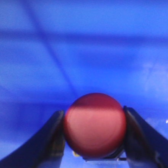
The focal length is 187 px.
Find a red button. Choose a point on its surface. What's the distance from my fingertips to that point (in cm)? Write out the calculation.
Where the fingertips would meet: at (94, 123), depth ≈ 11.7 cm
Red button: at (95, 124), depth ≈ 9.6 cm
Ahead = object depth - fingertip depth = 9.6 - 11.7 = -2.1 cm
Right of the fingertips ≈ 0.1 cm
Down from the fingertips ≈ -0.5 cm
Straight-line distance = √(ahead² + right² + down²) = √((-2.1)² + 0.1² + (-0.5)²) = 2.2 cm
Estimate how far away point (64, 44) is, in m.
0.083
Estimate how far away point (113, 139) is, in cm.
9.4
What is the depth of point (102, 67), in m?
0.101
